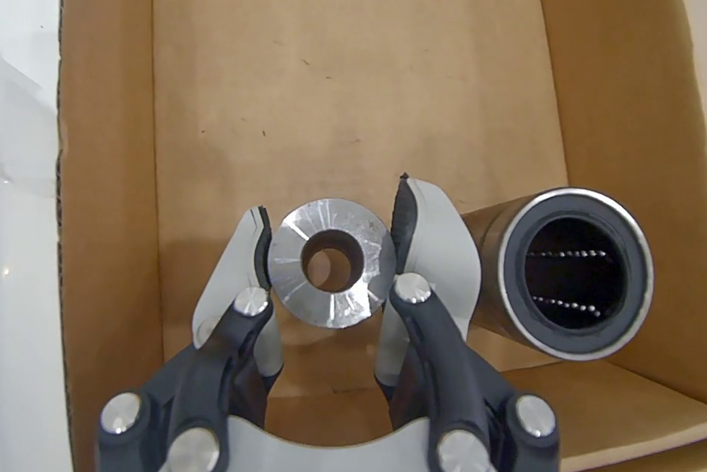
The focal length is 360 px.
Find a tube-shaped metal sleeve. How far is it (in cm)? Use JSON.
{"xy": [496, 244], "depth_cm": 10.6}
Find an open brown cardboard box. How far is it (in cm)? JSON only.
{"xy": [341, 14], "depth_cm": 17.8}
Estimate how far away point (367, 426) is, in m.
0.135
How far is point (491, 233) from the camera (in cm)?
11.1
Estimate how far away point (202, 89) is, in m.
0.169
